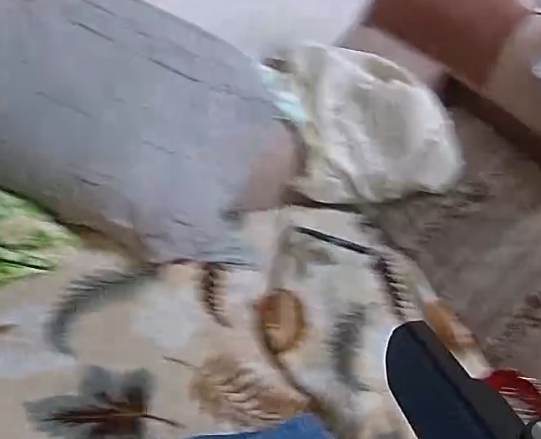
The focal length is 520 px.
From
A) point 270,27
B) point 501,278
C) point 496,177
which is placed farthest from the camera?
point 270,27

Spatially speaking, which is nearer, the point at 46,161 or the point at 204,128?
the point at 46,161

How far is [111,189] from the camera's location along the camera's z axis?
25.06 inches

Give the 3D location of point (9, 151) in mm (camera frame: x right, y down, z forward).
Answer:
(-322, -82, 573)

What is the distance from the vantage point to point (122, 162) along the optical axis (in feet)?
2.12

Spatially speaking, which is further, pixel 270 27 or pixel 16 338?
pixel 270 27

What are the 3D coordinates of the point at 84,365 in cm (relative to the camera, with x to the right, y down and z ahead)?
(-20.1, 16.8, 53.0)

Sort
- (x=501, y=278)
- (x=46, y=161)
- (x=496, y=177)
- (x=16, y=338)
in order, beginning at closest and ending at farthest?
(x=16, y=338) → (x=46, y=161) → (x=501, y=278) → (x=496, y=177)

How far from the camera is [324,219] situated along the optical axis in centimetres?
100.9

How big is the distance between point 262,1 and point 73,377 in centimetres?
90.8

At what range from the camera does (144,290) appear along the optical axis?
0.67 metres

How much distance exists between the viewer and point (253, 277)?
782mm

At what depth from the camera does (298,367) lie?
648mm

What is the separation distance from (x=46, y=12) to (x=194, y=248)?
1.296 feet

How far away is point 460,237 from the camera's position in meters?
0.93

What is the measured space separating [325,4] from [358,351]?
2.843ft

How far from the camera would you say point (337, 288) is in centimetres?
83.2

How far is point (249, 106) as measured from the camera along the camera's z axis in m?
0.82

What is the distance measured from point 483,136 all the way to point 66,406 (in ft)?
3.04

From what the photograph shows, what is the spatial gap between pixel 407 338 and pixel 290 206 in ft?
2.93

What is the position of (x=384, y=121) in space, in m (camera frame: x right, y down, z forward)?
(0.232, -0.190, 0.996)

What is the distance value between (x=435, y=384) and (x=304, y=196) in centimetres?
92.7

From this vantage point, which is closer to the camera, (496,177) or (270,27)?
(496,177)
